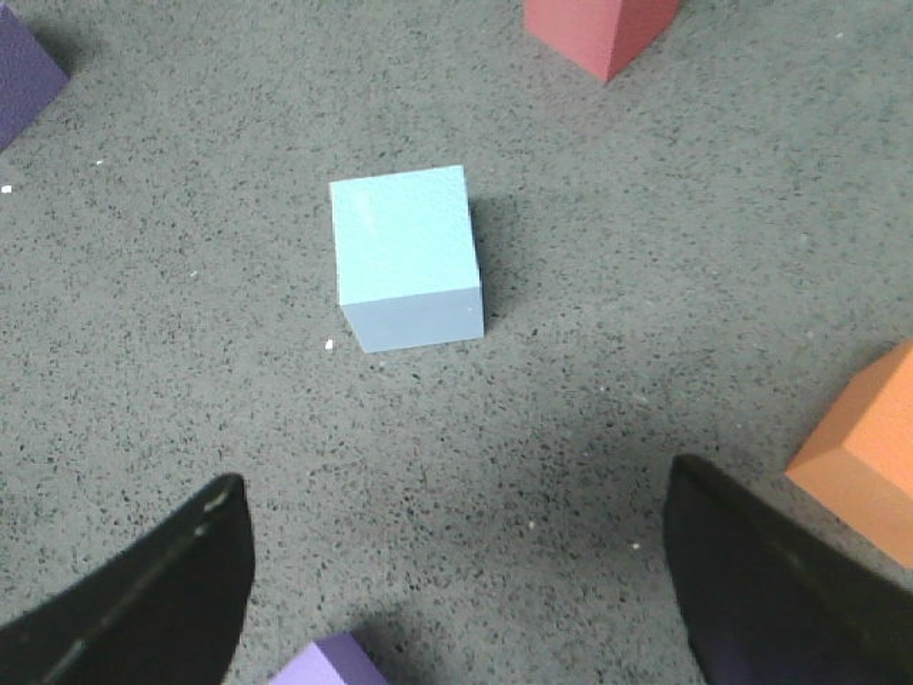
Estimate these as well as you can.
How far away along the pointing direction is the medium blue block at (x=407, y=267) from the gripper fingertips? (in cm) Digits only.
19

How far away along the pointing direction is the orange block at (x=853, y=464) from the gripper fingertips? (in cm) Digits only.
13

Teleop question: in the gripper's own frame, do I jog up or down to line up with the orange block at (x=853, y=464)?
down

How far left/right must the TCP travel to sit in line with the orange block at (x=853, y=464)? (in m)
0.14 right

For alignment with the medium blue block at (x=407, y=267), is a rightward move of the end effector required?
no

